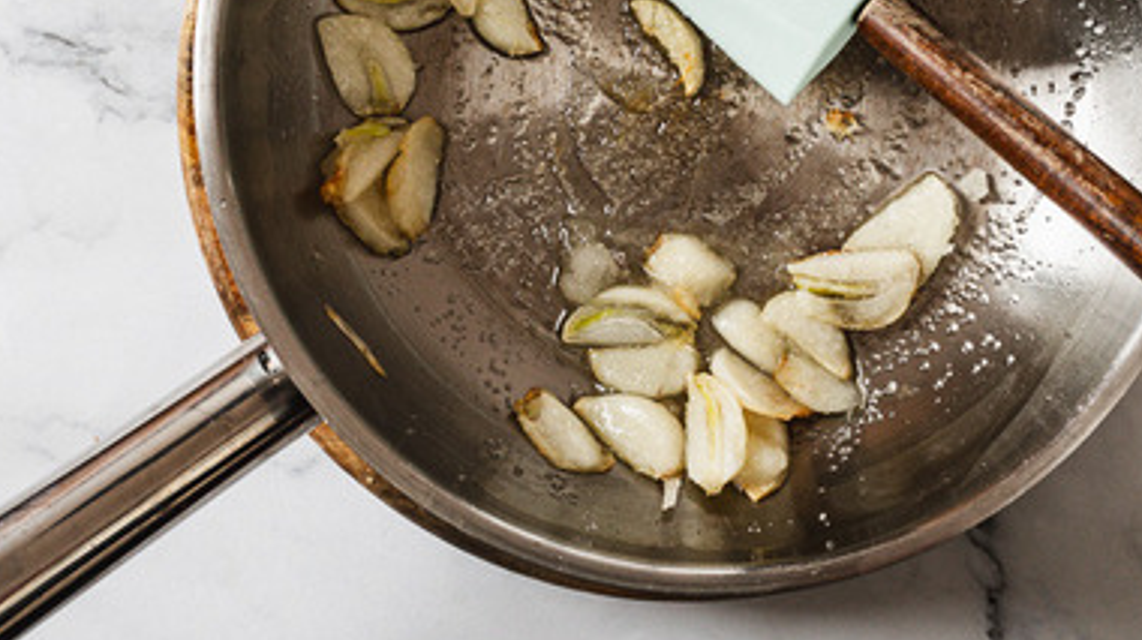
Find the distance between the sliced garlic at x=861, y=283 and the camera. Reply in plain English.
That's 0.442 m.

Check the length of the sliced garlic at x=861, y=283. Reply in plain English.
It measures roughly 0.032 m.

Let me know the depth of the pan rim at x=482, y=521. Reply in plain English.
Around 0.377 m.

